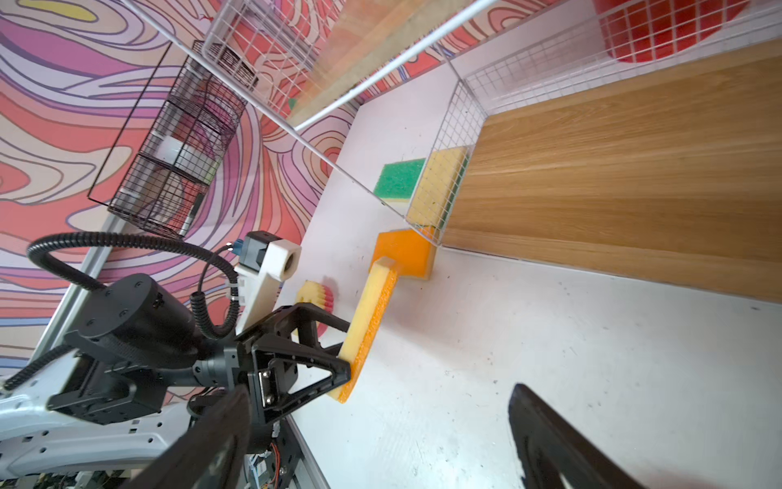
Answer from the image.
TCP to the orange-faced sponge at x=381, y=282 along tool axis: 12.1 centimeters
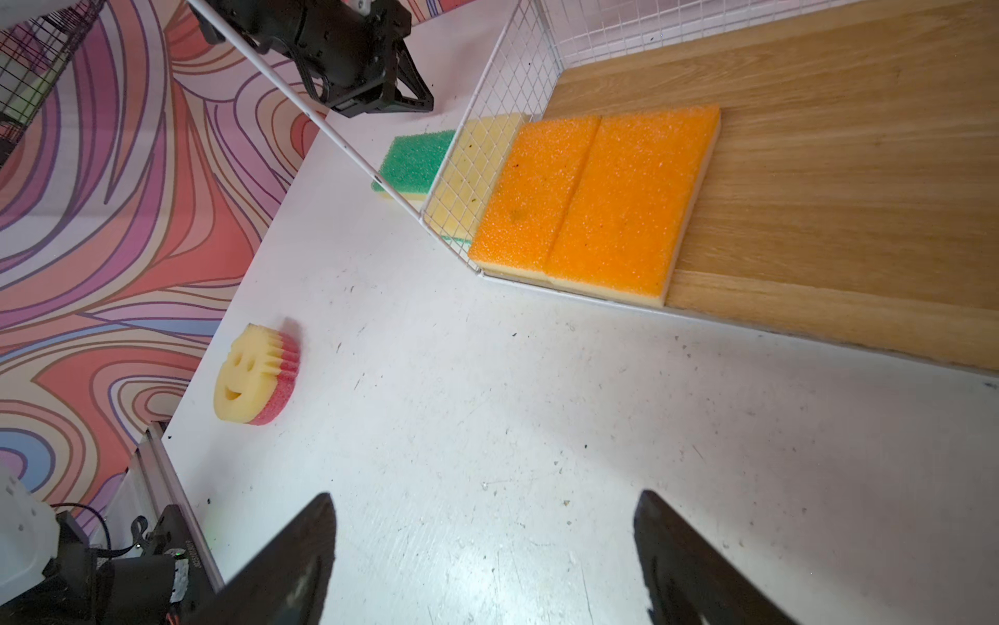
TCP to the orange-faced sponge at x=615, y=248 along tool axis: 13.7 centimeters
